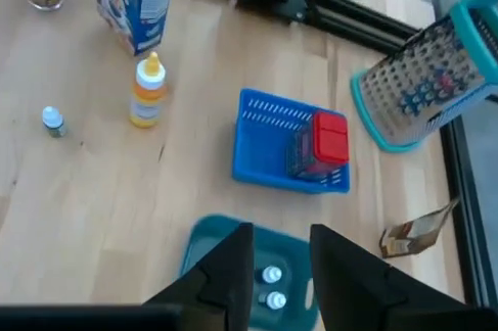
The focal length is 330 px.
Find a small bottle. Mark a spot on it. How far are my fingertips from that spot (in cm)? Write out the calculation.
Where the fingertips would meet: pixel (286, 238), depth ≈ 10.9 cm
Small bottle: pixel (149, 88), depth ≈ 33.3 cm
Ahead = object depth - fingertip depth = 33.3 - 10.9 = 22.4 cm
Right of the fingertips ≈ -11.6 cm
Down from the fingertips ≈ -11.3 cm
Total distance = sqrt(ahead^2 + right^2 + down^2) = sqrt(22.4^2 + (-11.6)^2 + (-11.3)^2) = 27.6 cm
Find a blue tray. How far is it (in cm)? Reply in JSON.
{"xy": [281, 250], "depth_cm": 40.2}
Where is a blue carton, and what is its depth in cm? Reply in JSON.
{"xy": [134, 16], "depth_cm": 36.1}
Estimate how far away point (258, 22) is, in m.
0.530
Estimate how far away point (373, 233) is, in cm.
48.5
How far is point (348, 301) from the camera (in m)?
0.075
